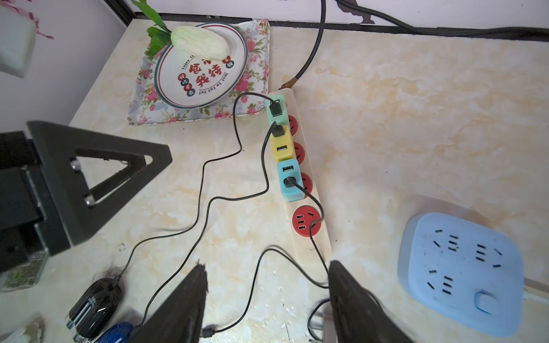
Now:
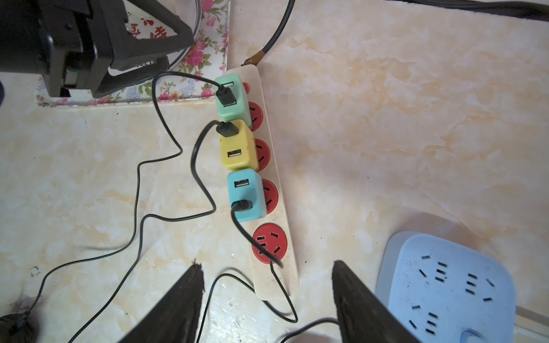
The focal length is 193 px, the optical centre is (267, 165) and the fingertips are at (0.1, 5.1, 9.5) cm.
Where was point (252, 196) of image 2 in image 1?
[297, 177]
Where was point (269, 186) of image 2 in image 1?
[305, 177]
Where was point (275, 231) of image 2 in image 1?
[311, 211]
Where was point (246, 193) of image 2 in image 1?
[292, 174]
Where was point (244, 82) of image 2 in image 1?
[284, 100]
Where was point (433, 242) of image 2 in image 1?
[444, 218]
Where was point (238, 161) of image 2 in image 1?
[284, 153]
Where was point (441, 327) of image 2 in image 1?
[456, 288]
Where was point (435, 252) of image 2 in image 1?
[446, 227]
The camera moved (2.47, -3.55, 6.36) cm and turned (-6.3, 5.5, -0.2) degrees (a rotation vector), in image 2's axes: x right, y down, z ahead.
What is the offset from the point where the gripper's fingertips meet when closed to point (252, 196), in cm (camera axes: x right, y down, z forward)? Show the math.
Same point in image 1: (297, 177)
Lens distortion: small
Without the rotation = (297, 177) rotated by (6.3, -5.5, 0.2) degrees = (278, 156)
Parallax in y = 156 − 196 = -40 px
Pixels from centre = 156 − 165 = -9 px
Depth = (focal length × move down − pixels from centre × move ahead) / parallax = (193 × (-3.55) − (-9) × 6.36) / (-40) = (-685.15 − (-57.24)) / (-40) = -627.91 / (-40) = 15.7 cm
Right of the camera = (x − centre x) × depth / focal length = (252 − 267) × 15.7 / 193 = -1.2 cm
Down from the camera = (y − centre y) × depth / focal length = (196 − 165) × 15.7 / 193 = 2.5 cm
From the fingertips = (right, down, depth) − fingertips = (-1.2, 2.5, 15.7) − (0.1, 5.1, 9.5) = (-1.3, -2.6, 6.2) cm
Between the fingers? no
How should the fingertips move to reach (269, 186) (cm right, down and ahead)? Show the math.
Same point in image 1: (305, 177)
Lens distortion: small
Without the rotation = (305, 177) rotated by (6.3, -5.5, 0.2) degrees = (286, 156)
Parallax in y = 156 − 186 = -30 px
Pixels from centre = 156 − 165 = -9 px
Depth = (focal length × move down − pixels from centre × move ahead) / parallax = (193 × (-3.55) − (-9) × 6.36) / (-30) = (-685.15 − (-57.24)) / (-30) = -627.91 / (-30) = 20.9 cm
Right of the camera ≈ 0.2 cm
Down from the camera ≈ 2.1 cm
From the fingertips = (right, down, depth) − fingertips = (0.2, 2.1, 20.9) − (0.1, 5.1, 9.5) = (0.1, -3.0, 11.4) cm
Between the fingers? no
